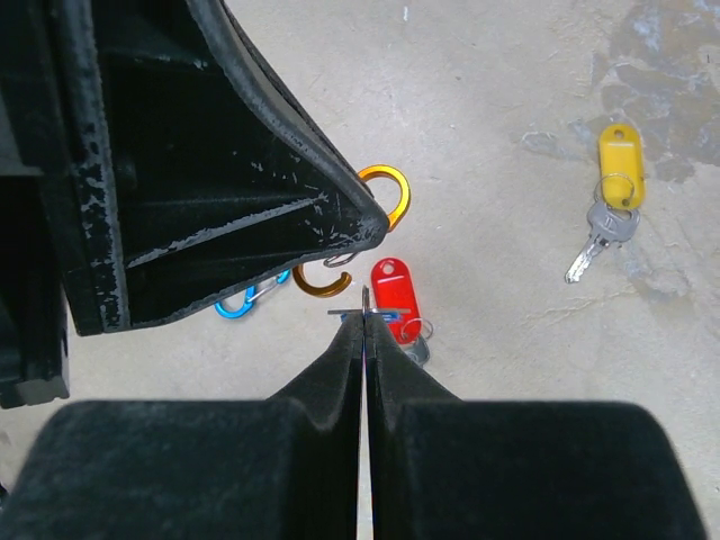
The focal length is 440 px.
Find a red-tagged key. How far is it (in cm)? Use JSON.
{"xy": [394, 291], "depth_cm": 24.7}
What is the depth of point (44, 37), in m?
0.05
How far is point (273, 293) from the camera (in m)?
0.26
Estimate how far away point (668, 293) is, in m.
0.23
